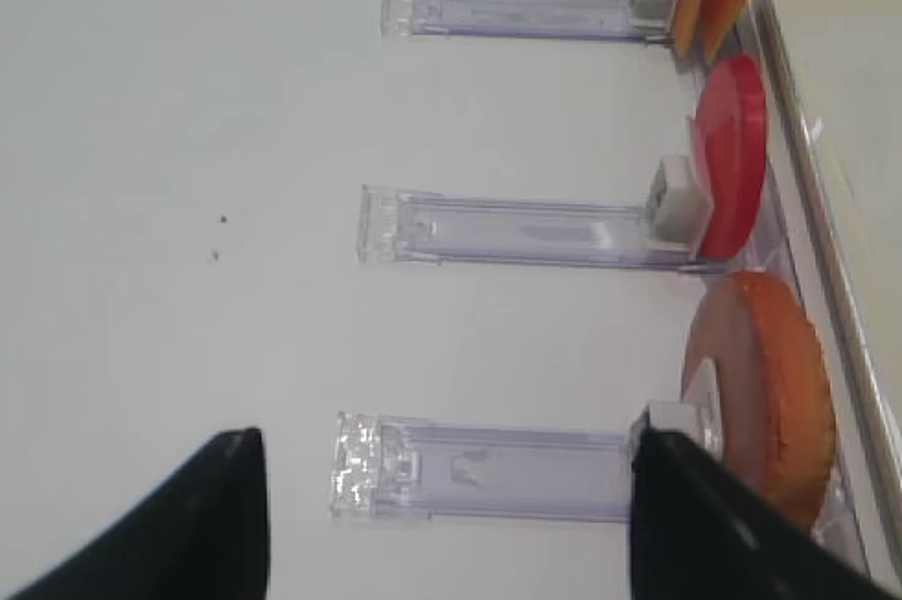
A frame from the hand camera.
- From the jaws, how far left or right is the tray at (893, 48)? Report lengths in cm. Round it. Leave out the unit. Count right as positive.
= +21
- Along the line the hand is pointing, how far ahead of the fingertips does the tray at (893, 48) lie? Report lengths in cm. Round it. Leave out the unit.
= 32
